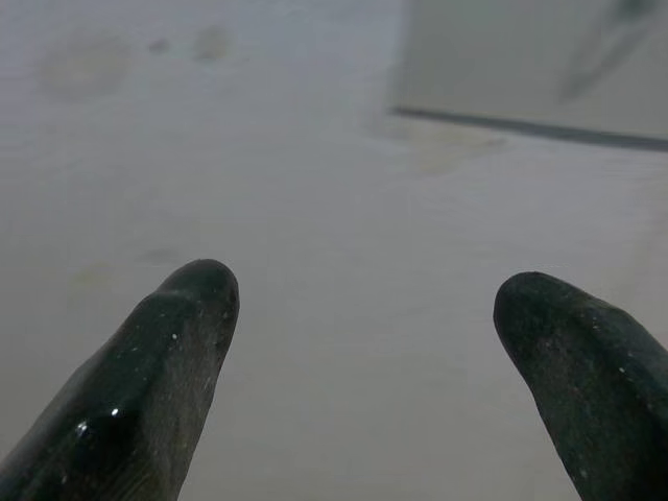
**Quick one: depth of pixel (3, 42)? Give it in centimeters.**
~32.0 centimeters

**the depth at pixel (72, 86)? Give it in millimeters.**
~335 millimeters

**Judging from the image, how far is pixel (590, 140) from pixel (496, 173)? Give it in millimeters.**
~79 millimeters

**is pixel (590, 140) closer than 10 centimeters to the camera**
no

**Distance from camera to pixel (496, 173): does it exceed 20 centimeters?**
yes

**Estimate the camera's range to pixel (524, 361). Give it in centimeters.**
~9.1 centimeters

